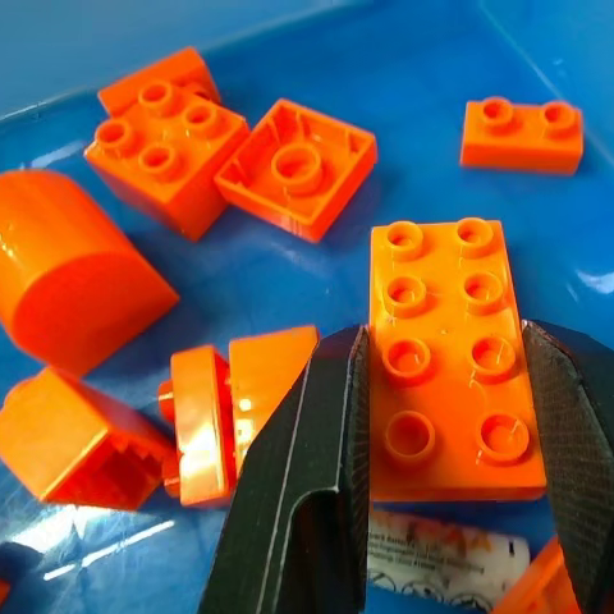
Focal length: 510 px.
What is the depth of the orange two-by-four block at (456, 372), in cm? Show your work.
Real span ~ 5.8 cm
Endpoints: (453, 223), (459, 501)
Span in pixels = sqrt((459 - 453)**2 + (501 - 223)**2) = 278 px
Distance from the camera = focal length * real span / span in pixels = 510 * 5.8 / 278 = 10.6 cm
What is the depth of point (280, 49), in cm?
16.3
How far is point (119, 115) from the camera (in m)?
0.132
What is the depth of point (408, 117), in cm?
14.9
